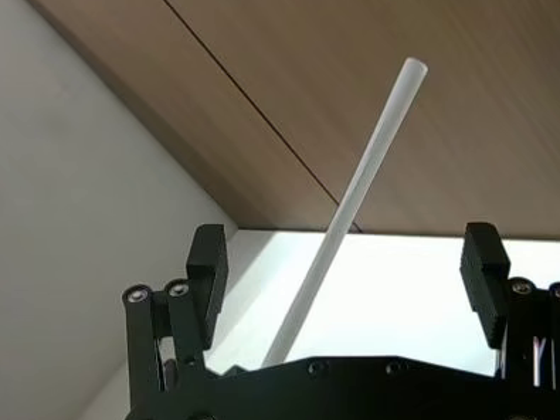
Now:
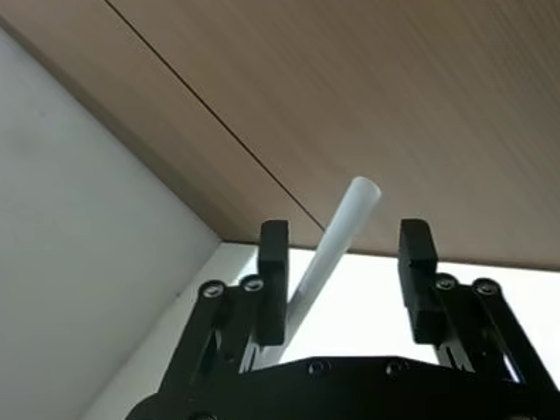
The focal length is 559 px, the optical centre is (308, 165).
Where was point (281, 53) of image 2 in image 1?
[322, 32]
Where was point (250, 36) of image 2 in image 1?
[293, 17]
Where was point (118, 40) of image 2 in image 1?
[159, 24]
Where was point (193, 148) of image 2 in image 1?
[221, 131]
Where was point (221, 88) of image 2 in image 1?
[258, 69]
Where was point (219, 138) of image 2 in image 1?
[249, 120]
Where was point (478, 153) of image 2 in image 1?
[501, 126]
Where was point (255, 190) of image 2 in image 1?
[280, 172]
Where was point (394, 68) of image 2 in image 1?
[429, 46]
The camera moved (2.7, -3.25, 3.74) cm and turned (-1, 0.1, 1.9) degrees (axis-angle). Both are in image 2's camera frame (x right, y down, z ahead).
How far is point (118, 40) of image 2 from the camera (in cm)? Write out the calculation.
In image 1: (159, 24)
Lens distortion: small
With the camera's turn undone = (159, 24) rotated by (1, -0.1, -1.9) degrees = (153, 19)
Parallax in x = 153 - 118 = 35 px
Pixels from centre = 153 - 308 = -155 px
Depth = (focal length * move right - pixels from centre * move ahead) / parallax = (559 * 2.7 - (-155) * 3.74) / 35 = (1509.3 - (-579.7)) / 35 = 2089 / 35 = 59.7 cm
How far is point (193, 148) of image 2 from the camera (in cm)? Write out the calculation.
In image 1: (221, 131)
Lens distortion: small
With the camera's turn undone = (221, 131) rotated by (1, -0.1, -1.9) degrees = (219, 124)
Parallax in x = 219 - 193 = 26 px
Pixels from centre = 219 - 308 = -89 px
Depth = (focal length * move right - pixels from centre * move ahead) / parallax = (559 * 2.7 - (-89) * 3.74) / 26 = (1509.3 - (-332.86)) / 26 = 1842.16 / 26 = 70.9 cm
